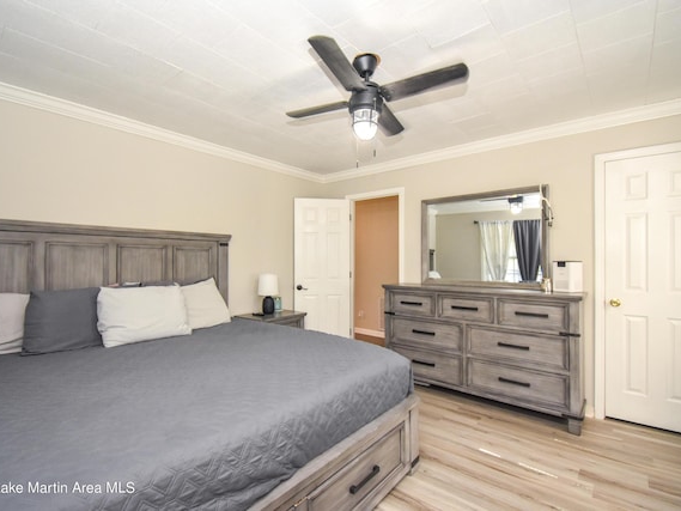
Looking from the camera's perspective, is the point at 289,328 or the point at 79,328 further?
the point at 289,328

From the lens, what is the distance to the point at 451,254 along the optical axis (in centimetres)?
381

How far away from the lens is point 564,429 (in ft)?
9.05

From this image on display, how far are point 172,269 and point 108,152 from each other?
110 cm

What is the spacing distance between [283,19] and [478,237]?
276cm

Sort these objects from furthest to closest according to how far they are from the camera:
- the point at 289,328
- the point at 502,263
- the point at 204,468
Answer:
the point at 502,263 > the point at 289,328 > the point at 204,468

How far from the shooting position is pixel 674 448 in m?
2.50

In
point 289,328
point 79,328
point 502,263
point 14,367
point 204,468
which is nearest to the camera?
point 204,468

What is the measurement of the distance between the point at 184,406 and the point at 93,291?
1544mm

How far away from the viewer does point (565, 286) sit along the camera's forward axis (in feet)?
9.81

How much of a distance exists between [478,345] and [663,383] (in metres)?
1.32

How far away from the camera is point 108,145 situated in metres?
2.79

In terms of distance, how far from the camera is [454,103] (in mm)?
2661

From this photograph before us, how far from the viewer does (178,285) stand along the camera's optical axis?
285 cm

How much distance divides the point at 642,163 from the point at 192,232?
12.7ft

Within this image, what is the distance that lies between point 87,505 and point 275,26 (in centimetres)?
203

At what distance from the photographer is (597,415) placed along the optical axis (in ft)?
9.75

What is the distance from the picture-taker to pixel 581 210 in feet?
10.1

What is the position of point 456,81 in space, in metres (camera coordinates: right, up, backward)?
(0.54, 0.81, -1.65)

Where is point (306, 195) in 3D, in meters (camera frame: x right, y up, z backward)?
(-0.46, 0.81, -4.69)

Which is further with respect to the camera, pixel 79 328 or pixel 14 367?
pixel 79 328

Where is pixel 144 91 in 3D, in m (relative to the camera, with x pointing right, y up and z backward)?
(-1.39, 1.16, -2.41)

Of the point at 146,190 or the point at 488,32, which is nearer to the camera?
the point at 488,32
